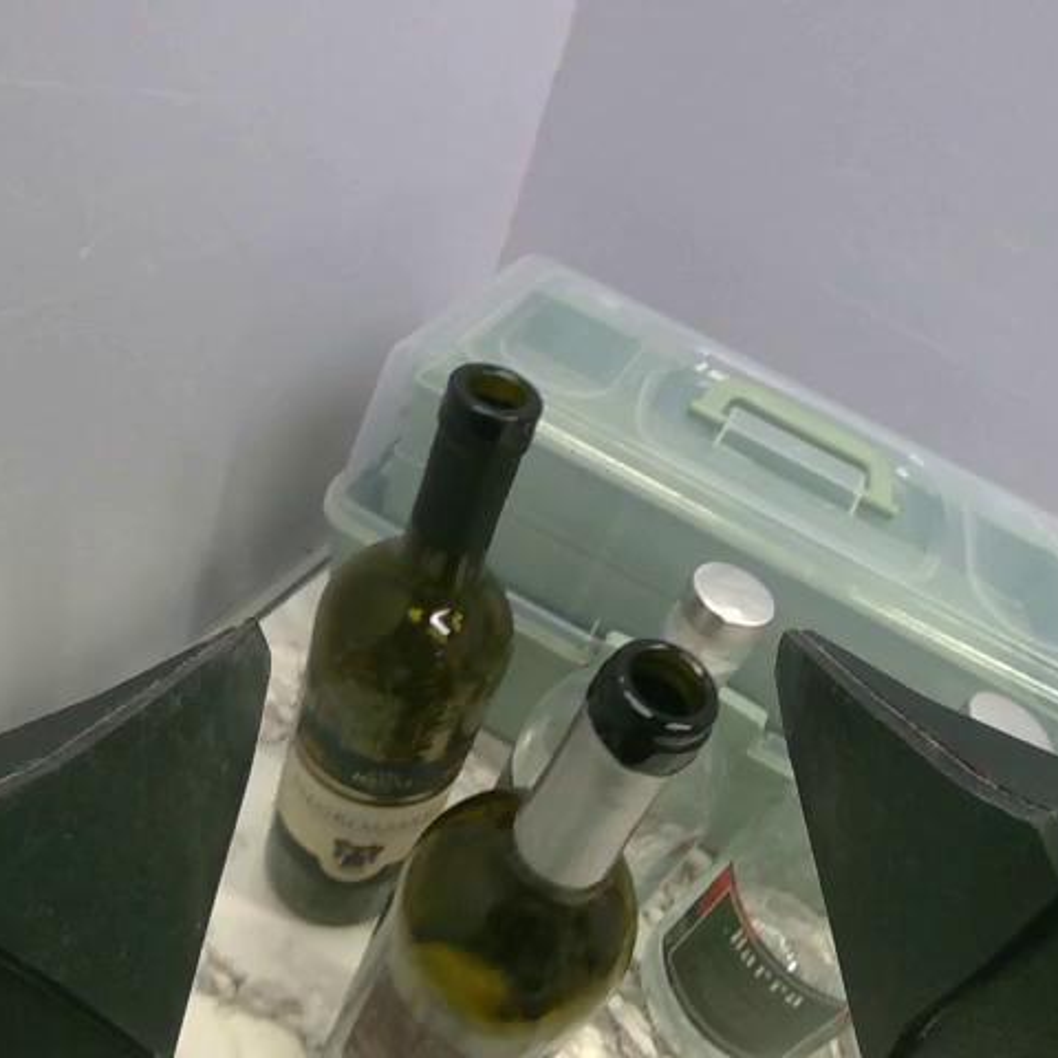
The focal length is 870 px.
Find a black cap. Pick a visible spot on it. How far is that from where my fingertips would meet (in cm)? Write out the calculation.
Where the fingertips would meet: at (521, 649), depth ≈ 14.9 cm
Black cap: at (653, 699), depth ≈ 19.2 cm
Ahead = object depth - fingertip depth = 19.2 - 14.9 = 4.3 cm
Right of the fingertips ≈ 2.7 cm
Down from the fingertips ≈ 1.7 cm
Total distance = sqrt(ahead^2 + right^2 + down^2) = sqrt(4.3^2 + 2.7^2 + 1.7^2) = 5.4 cm
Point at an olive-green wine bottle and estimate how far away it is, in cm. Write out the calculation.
Pixel: (413, 629)
Opposite edges: (317, 624), (506, 666)
Size in the image = sqrt((506 - 317)^2 + (666 - 624)^2) = 194 px
True size ≈ 7.1 cm
Depth = focal length * true size / size in the image = 870 * 7.1 / 194 = 31.8 cm
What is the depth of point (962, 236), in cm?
55.9
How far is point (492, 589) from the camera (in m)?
0.315
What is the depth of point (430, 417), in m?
0.427
